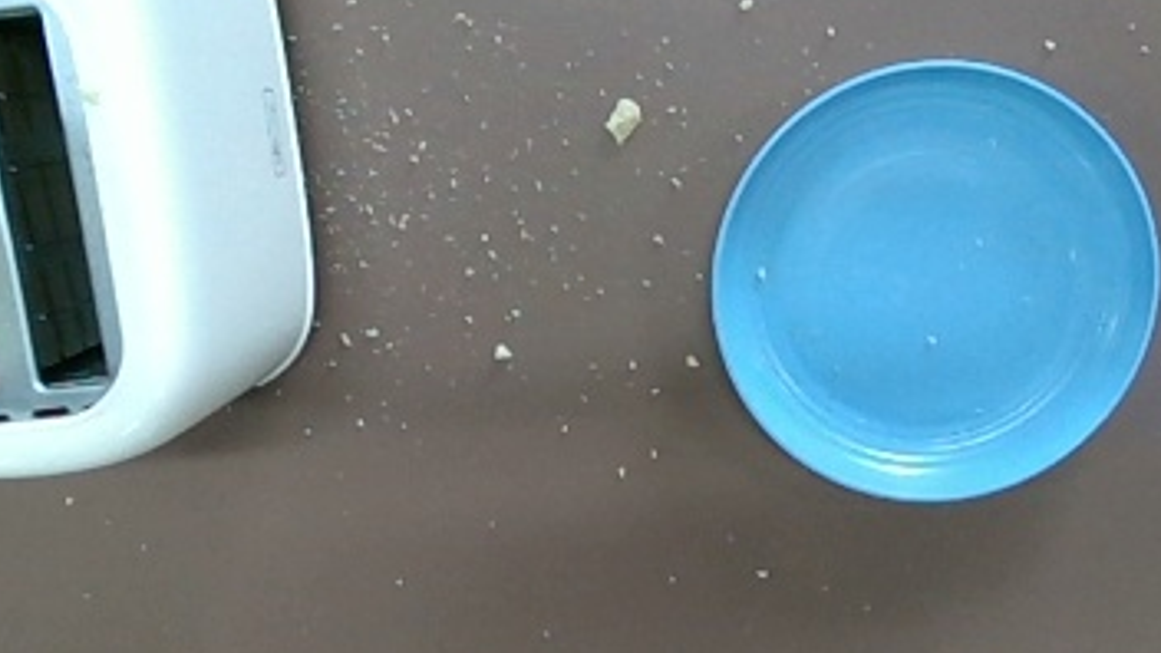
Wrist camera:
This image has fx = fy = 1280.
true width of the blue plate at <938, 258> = 19.5 cm
